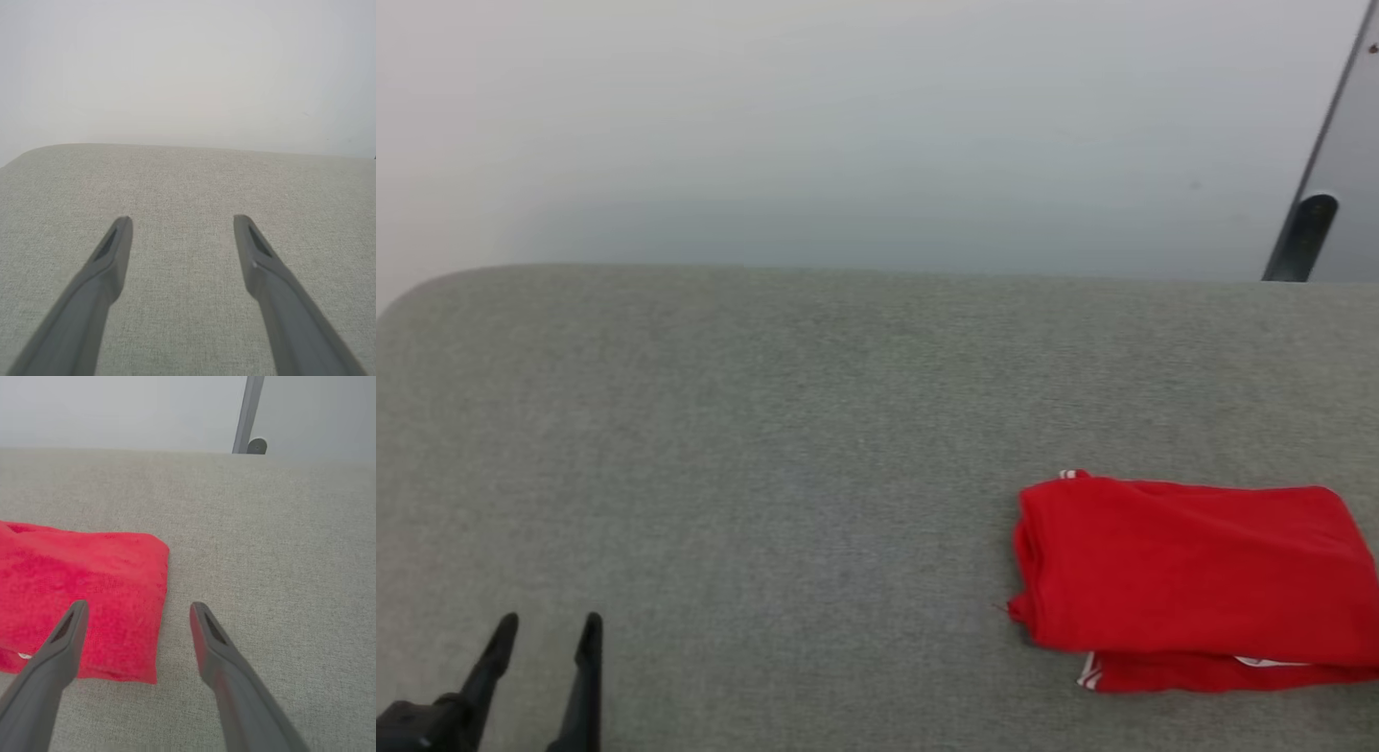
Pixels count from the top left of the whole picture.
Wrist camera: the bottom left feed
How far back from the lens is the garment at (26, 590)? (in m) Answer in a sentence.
Along the camera's viewing axis, the garment at (26, 590) is 0.178 m out.

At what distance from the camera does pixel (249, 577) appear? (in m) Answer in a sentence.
In camera coordinates, pixel (249, 577) has a depth of 0.256 m.

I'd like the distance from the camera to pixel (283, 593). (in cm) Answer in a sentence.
The distance between the lens and pixel (283, 593) is 25.0 cm.

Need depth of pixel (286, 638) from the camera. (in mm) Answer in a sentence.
The distance from the camera to pixel (286, 638) is 226 mm.

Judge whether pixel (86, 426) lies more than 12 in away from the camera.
Yes.

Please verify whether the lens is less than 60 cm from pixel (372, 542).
Yes.

